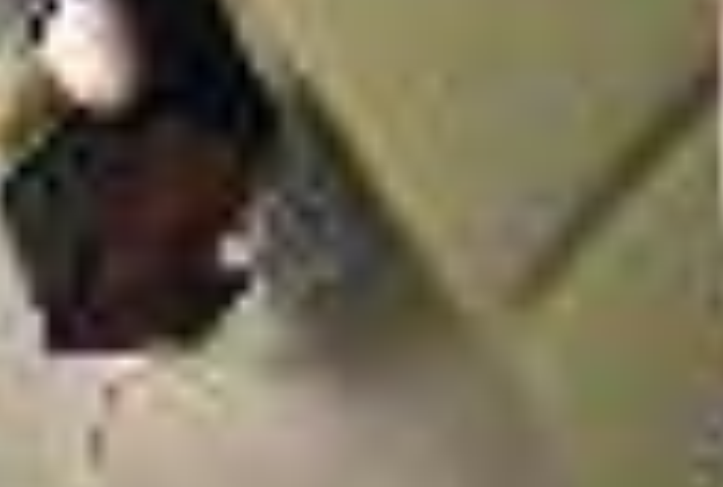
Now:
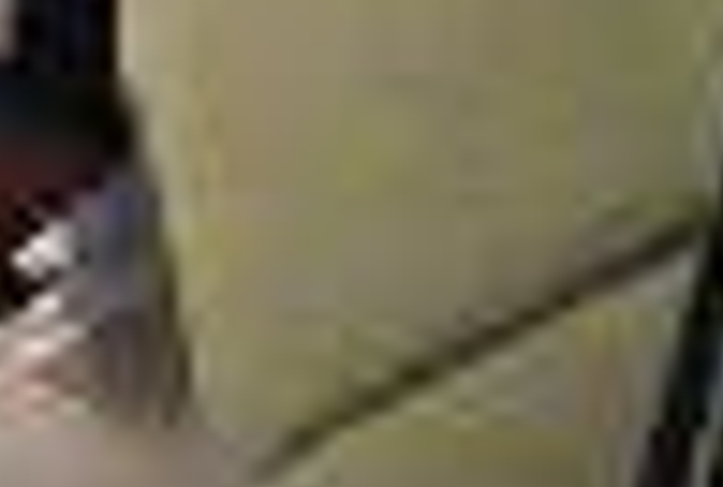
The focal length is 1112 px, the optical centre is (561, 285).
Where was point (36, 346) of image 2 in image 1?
[257, 335]
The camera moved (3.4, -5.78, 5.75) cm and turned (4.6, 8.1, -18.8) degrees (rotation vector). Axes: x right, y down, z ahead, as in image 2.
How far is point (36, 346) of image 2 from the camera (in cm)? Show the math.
In image 1: (257, 335)
Lens distortion: too large to triangulate
Depth ≈ 130.3 cm
